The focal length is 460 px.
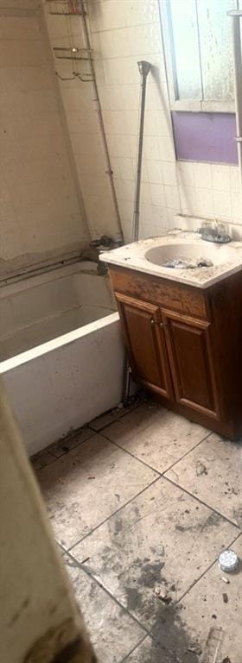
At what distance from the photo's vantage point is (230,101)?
1.82 metres

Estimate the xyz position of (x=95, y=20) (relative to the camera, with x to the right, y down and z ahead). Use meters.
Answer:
(-0.13, -1.54, 2.28)

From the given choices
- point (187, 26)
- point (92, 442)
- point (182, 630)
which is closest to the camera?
point (182, 630)

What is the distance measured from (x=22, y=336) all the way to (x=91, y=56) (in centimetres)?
163

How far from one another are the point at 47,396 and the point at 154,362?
1.72 feet

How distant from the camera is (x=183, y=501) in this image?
71.9 inches

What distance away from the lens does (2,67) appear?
8.23 feet

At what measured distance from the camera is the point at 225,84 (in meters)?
1.83

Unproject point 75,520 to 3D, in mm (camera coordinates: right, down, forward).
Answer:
(-181, 757, 1831)

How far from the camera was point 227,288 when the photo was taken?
5.79 feet

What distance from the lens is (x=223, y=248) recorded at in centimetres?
201

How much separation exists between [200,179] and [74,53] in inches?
40.9

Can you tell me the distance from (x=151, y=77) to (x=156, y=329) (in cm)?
117

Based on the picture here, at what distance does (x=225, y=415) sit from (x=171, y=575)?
68cm

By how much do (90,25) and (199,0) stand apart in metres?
0.75

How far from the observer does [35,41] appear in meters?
2.58

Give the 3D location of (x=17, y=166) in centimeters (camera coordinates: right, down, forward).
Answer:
(-61, -98, 271)

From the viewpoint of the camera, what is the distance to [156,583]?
1.55 m

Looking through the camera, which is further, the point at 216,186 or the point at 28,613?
the point at 216,186

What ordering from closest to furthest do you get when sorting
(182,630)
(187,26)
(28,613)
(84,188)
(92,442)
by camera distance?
(28,613), (182,630), (187,26), (92,442), (84,188)

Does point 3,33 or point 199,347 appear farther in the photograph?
point 3,33

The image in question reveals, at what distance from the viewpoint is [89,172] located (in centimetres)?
281

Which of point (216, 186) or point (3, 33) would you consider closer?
point (216, 186)
